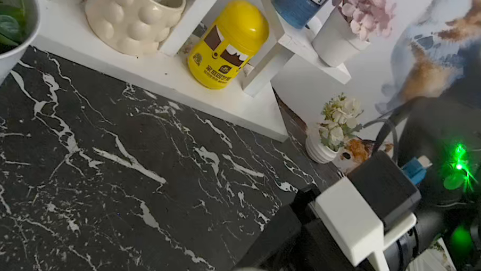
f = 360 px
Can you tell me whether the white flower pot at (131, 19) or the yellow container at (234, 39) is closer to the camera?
white flower pot
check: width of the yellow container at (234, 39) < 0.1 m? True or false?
True.
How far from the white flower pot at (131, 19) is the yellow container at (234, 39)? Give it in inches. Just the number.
5.1
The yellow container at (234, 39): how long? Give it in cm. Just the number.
12.8
